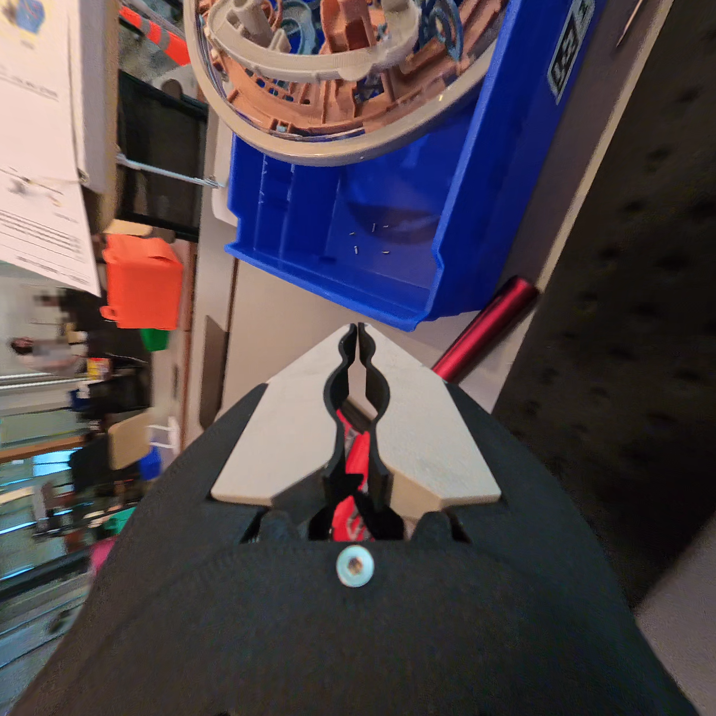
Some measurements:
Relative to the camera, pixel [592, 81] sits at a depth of 6.3 in.
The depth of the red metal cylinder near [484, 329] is 7.6 in.
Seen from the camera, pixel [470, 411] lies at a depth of 3.3 in.
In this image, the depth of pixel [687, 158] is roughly 5.0 in.
